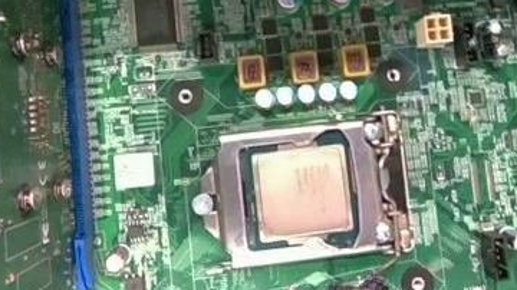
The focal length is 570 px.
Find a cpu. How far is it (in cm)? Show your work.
Position in the image: (300, 194)
Edges: (256, 196), (348, 185)
Span in pixels = √((348 − 256)² + (196 − 185)²) = 93 px
Real span ≈ 3.2 cm
Distance = focal length × real span / span in pixels = 570 × 3.2 / 93 = 19.6 cm
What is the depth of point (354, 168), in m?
0.202
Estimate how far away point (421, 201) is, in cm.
20.7
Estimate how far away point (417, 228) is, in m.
0.207
